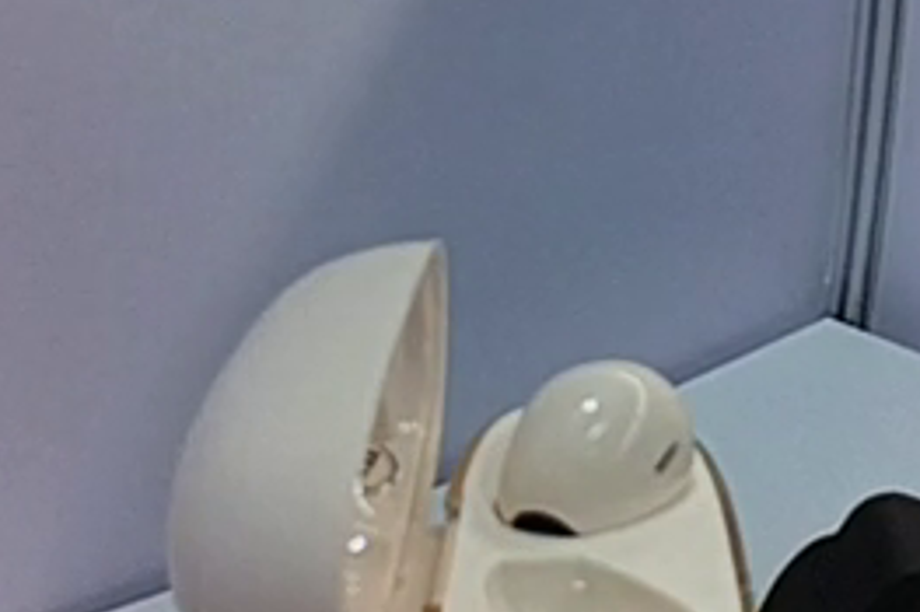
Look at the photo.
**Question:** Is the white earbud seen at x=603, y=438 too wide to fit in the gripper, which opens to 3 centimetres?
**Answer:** no

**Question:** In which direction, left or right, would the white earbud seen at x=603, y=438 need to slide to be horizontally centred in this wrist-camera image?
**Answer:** left

